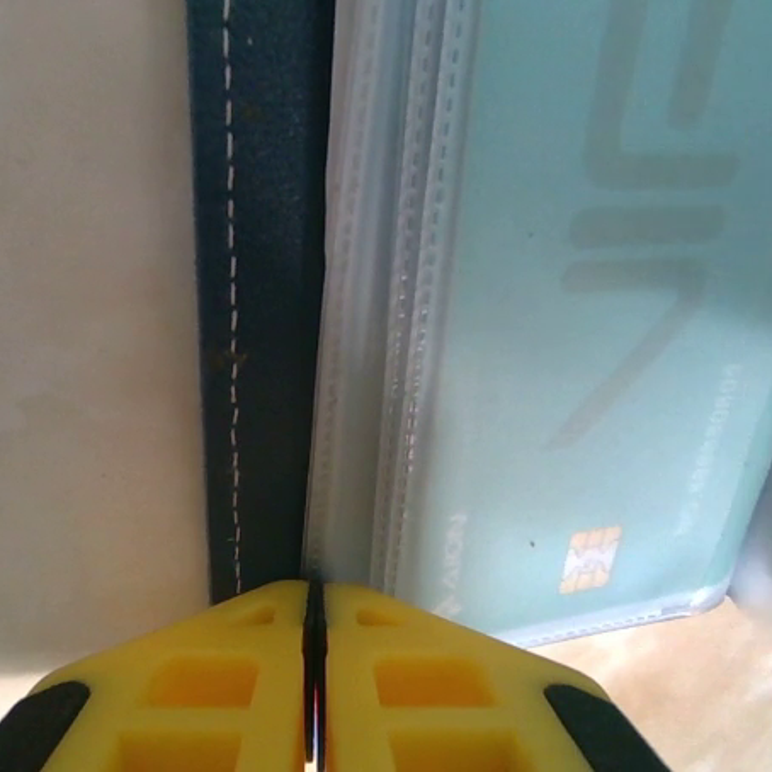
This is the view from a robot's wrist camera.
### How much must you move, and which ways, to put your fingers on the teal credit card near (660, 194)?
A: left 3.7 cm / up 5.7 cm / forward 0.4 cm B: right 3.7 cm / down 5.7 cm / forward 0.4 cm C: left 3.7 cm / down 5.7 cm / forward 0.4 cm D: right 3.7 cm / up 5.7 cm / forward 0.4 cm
D: right 3.7 cm / up 5.7 cm / forward 0.4 cm

